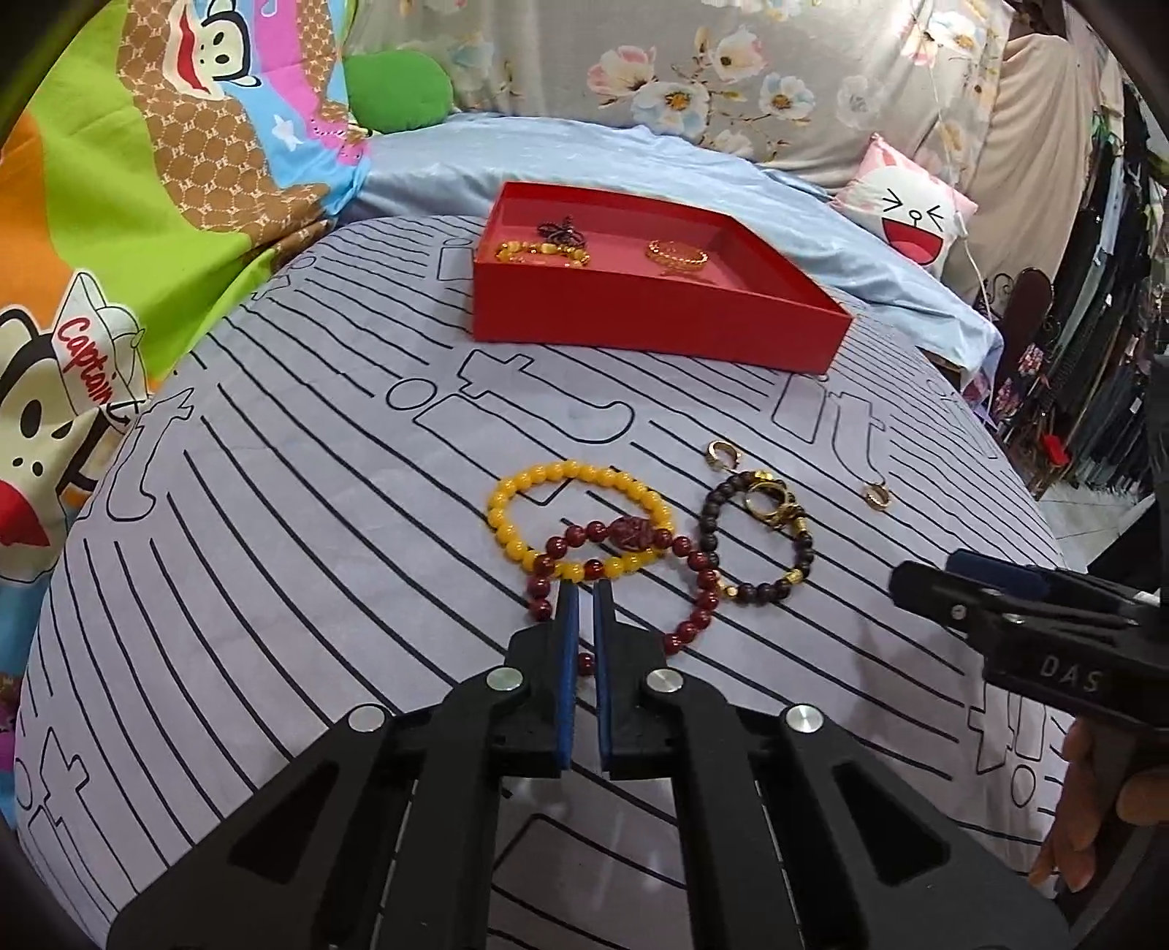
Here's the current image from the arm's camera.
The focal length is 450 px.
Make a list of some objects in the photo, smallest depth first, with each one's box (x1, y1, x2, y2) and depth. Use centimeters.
dark red bead bracelet: [527, 517, 720, 676]; 16.5 cm
black cord bracelet: [697, 471, 815, 604]; 18.6 cm
gold ring: [745, 473, 799, 531]; 19.7 cm
gold ring: [861, 483, 893, 512]; 21.1 cm
red box: [473, 182, 852, 373]; 23.8 cm
gold bracelet: [495, 240, 590, 267]; 34.6 cm
gold bracelet: [645, 240, 709, 272]; 40.1 cm
white cat face pillow: [831, 135, 977, 276]; 83.4 cm

